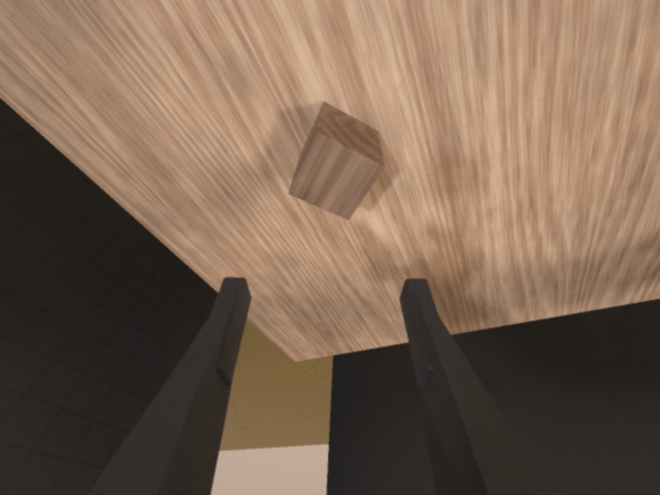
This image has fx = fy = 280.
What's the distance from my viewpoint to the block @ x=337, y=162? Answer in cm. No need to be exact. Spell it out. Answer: eighteen centimetres
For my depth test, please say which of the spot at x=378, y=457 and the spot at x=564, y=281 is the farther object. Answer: the spot at x=378, y=457
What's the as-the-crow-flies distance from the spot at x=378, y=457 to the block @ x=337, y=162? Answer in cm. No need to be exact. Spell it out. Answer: fifty-four centimetres
